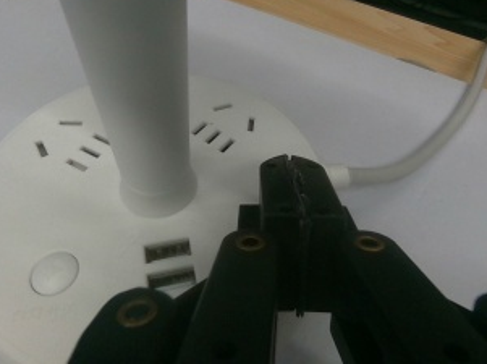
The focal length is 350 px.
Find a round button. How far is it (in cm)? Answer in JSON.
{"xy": [55, 270], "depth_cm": 9.5}
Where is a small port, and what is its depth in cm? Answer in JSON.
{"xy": [173, 248], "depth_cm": 10.2}
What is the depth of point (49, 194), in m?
0.108
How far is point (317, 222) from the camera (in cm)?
7.4
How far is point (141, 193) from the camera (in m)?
0.102
